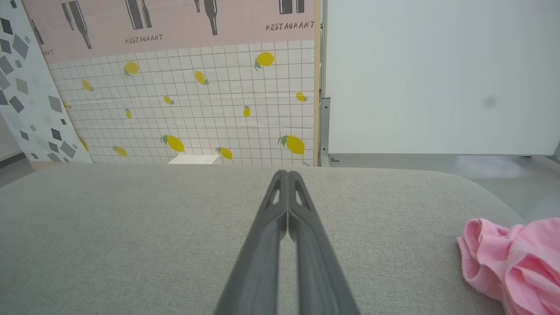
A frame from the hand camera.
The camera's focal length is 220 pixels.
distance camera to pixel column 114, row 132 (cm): 108.1
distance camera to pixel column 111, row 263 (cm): 25.4
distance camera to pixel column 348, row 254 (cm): 24.9
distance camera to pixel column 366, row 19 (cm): 82.6
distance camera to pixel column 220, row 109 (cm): 93.2
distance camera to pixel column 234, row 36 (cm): 79.7
